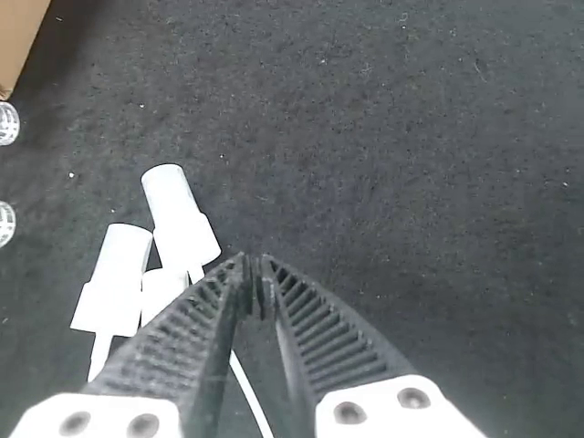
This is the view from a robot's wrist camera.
How far does the spot at pixel x=358, y=108 sit from the spray tops located at x=178, y=214? Report lengths in centimetres. Format: JSON
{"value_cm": 9.4}
Depth reading at the spray tops located at x=178, y=214? Report lengths in centimetres. Format: JSON
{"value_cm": 15.9}
In this photo, does the spot at pixel x=283, y=252 lie less than 11 centimetres from the point the shot was taken from? Format: JSON
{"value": false}
Is it the spot at pixel x=97, y=410 or the spot at pixel x=260, y=166 that's farther from the camera? Format: JSON
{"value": "spot at pixel x=260, y=166"}
How far from the camera would you say the spot at pixel x=151, y=172 is? Report lengths in centimetres. Format: JSON
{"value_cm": 16.3}
distance from camera to the spot at pixel x=66, y=175? Report lengths in centimetres. Format: JSON
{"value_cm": 18.0}
i need the depth for the spot at pixel x=392, y=262
Report lengths in centimetres. Format: JSON
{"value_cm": 16.5}
Tell me how far into the scene the spot at pixel x=358, y=108 sits, measured from the camera. Report lengths in centimetres. Format: JSON
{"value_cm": 18.8}
